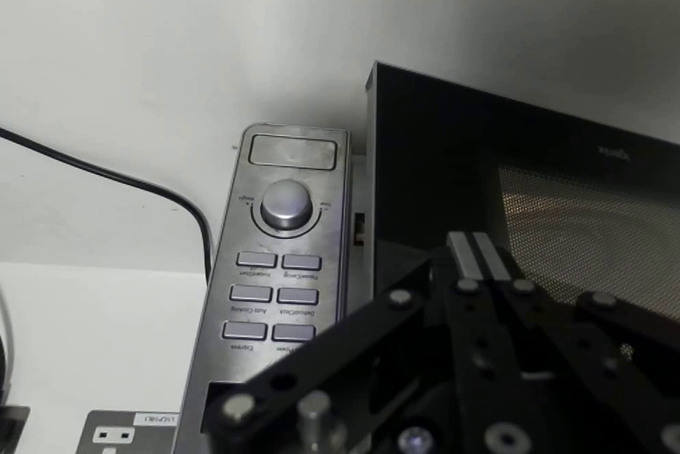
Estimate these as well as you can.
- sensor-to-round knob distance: 11.6 in
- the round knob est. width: 1.3 in
